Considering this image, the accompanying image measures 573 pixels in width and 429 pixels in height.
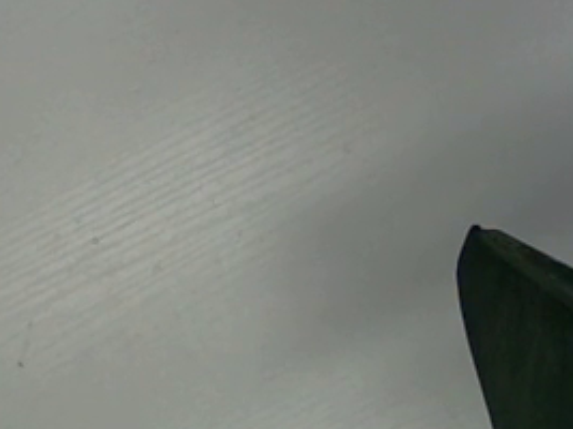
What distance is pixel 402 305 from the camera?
348 millimetres

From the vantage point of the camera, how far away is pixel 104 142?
358 millimetres

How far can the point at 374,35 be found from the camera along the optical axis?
0.343m

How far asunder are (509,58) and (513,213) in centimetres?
6.0

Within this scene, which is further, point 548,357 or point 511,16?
point 511,16

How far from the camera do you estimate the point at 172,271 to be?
0.357m

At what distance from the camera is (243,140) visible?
0.351 m

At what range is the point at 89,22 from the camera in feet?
1.165

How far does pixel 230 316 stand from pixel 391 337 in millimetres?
65

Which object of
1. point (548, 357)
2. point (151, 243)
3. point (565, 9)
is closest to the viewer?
point (548, 357)

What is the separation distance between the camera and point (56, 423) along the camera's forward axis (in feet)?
1.204

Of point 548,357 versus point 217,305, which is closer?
point 548,357

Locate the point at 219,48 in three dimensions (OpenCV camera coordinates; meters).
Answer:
(-0.028, -0.070, 0.350)

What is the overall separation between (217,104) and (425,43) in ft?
0.288

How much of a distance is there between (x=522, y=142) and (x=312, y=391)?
0.425 feet

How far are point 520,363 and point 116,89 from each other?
0.265 m

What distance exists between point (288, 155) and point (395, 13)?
7.2 cm

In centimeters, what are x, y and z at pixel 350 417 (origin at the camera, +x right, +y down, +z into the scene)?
(2.5, 8.0, 35.3)

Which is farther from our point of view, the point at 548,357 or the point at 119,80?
the point at 119,80

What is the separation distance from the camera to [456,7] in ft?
1.111

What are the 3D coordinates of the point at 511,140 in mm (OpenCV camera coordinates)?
(87, -29, 339)

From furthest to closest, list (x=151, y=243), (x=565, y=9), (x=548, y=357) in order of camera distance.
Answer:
(x=151, y=243), (x=565, y=9), (x=548, y=357)

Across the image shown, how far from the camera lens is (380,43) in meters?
0.343
